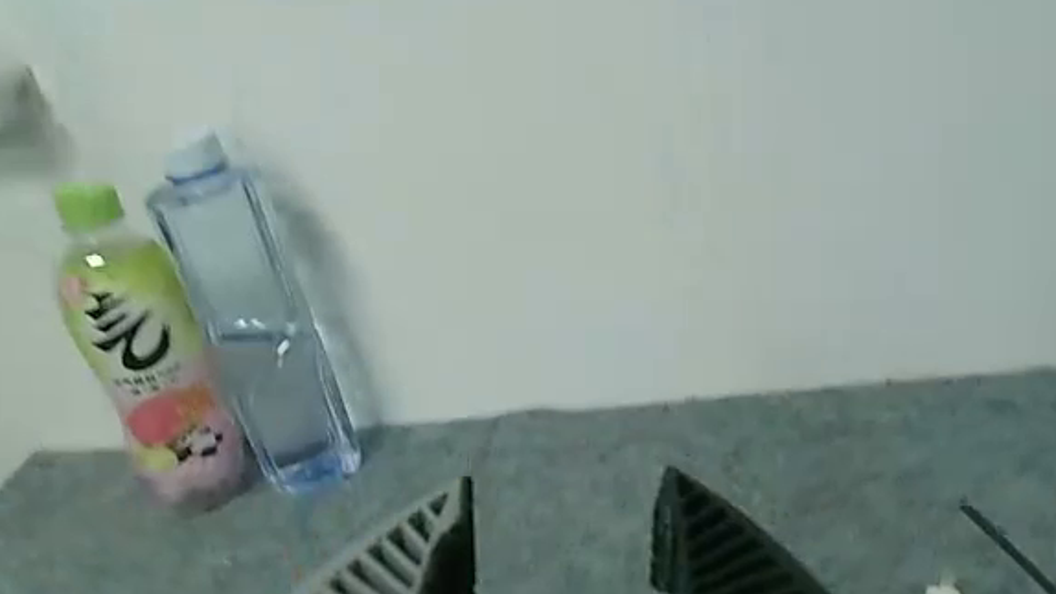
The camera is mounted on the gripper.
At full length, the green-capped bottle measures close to 207mm.
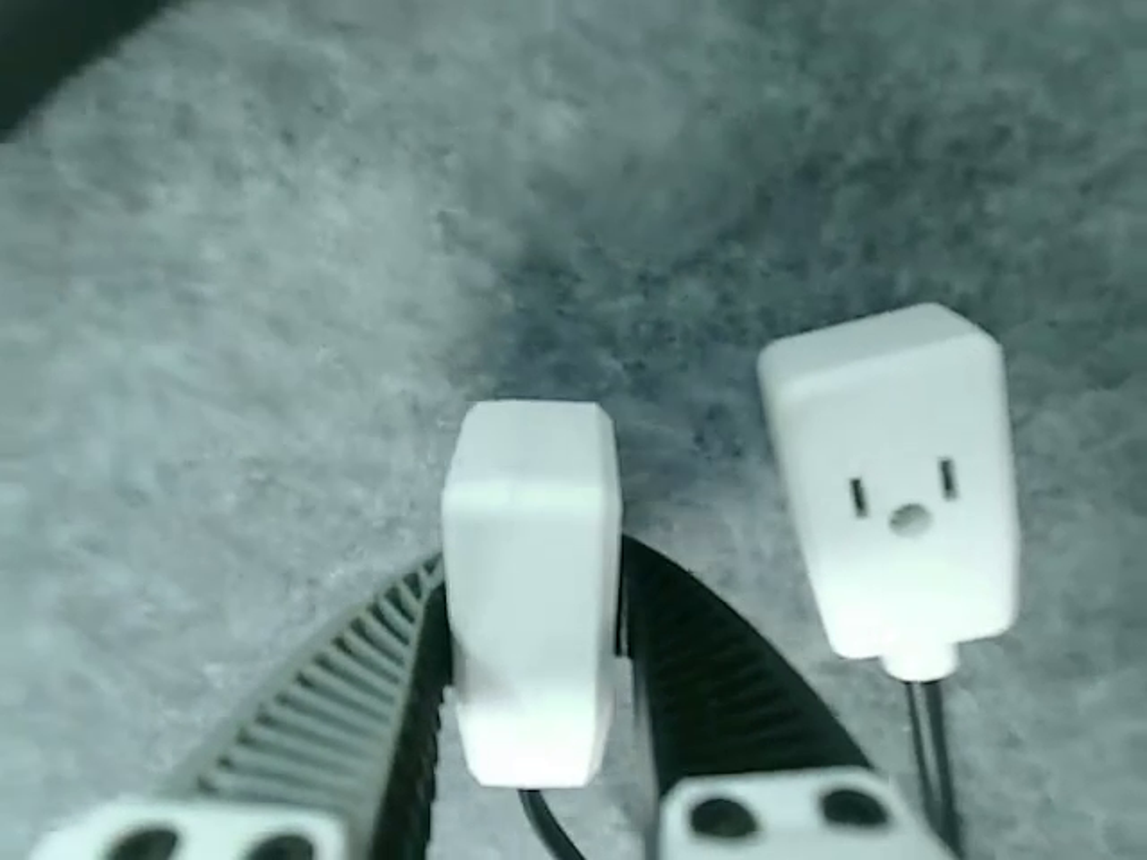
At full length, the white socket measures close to 57mm.
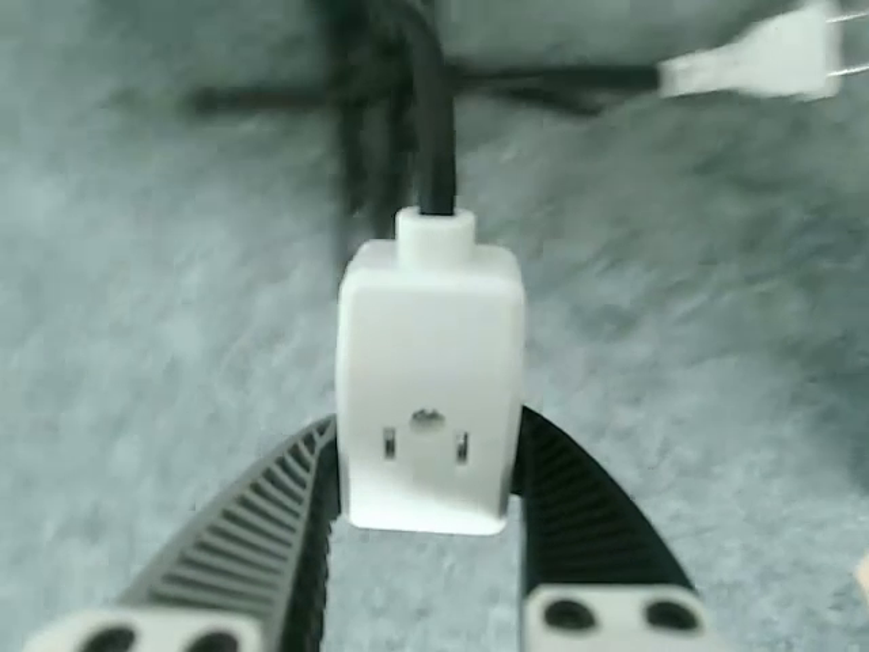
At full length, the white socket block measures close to 57mm.
